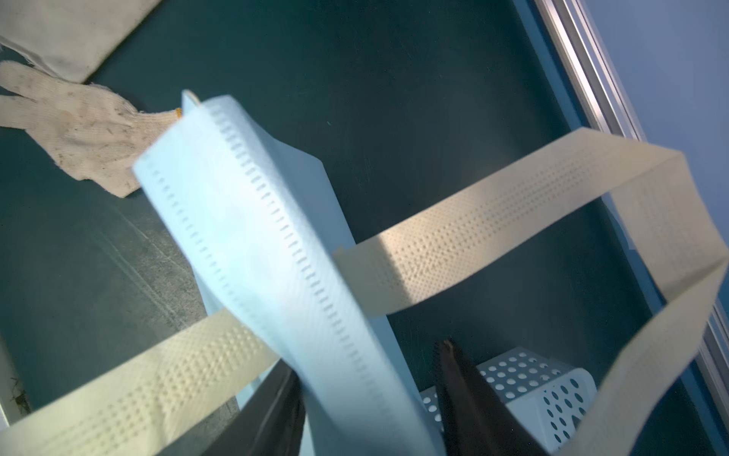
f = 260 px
Question: Which of these two is further from the camera: point x=537, y=294, point x=79, y=183? Use a full sentence.
Answer: Seen from the camera, of point x=537, y=294 and point x=79, y=183 the further one is point x=537, y=294.

Question: Camera-to-point x=334, y=119 range? Measure in centimetres. Use a full sentence.
Answer: The distance from the camera to point x=334, y=119 is 33 centimetres.

Question: Estimate, in the real 3D scene, the distance from point x=575, y=274 to point x=79, y=183. Measure in centimetres. Use a full sentence.
Answer: A string stretched from point x=575, y=274 to point x=79, y=183 would measure 63 centimetres.

Question: Need depth of point x=575, y=274 from the camera. Measure in centimetres. Use a full sentence.
Answer: Point x=575, y=274 sits 37 centimetres from the camera.

